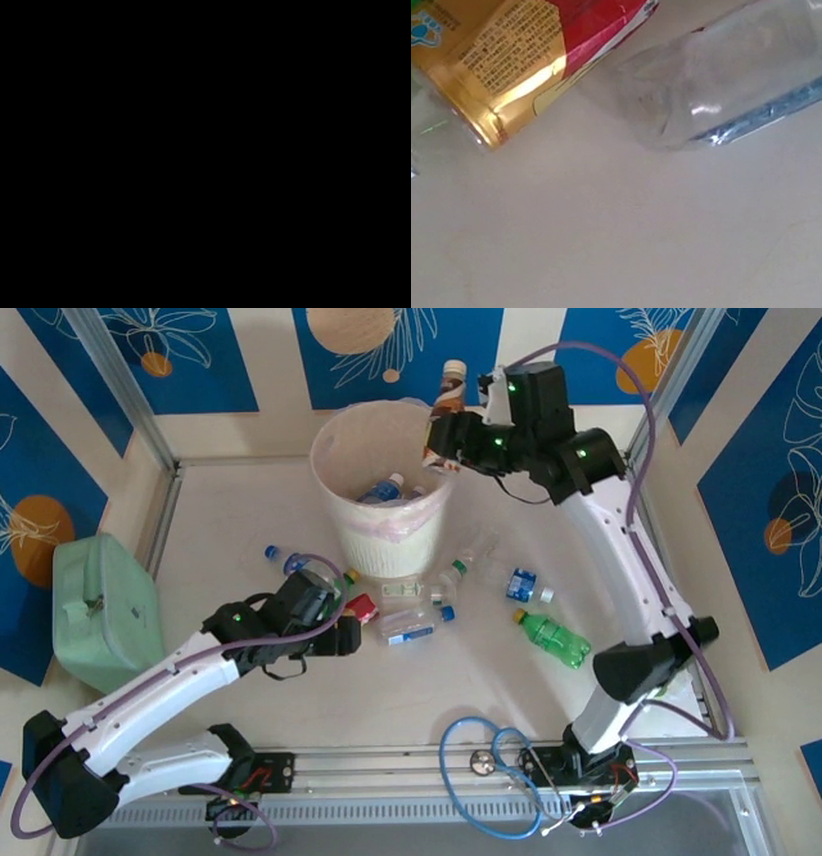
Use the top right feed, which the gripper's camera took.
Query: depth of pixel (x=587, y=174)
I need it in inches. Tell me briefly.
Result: Pixel (x=587, y=174) appears at a camera distance of 9.4 in.
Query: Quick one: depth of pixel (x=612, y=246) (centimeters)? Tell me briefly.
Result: The estimated depth of pixel (x=612, y=246) from the camera is 24.2 cm.
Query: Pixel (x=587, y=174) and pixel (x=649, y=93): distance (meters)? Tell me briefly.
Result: The distance separating pixel (x=587, y=174) and pixel (x=649, y=93) is roughly 0.050 m.
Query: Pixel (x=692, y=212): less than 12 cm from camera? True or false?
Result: false
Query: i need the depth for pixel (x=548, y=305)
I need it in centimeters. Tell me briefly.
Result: Pixel (x=548, y=305) sits 23.1 cm from the camera.
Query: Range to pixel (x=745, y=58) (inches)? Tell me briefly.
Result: From the viewpoint of this photo, pixel (x=745, y=58) is 8.2 in away.
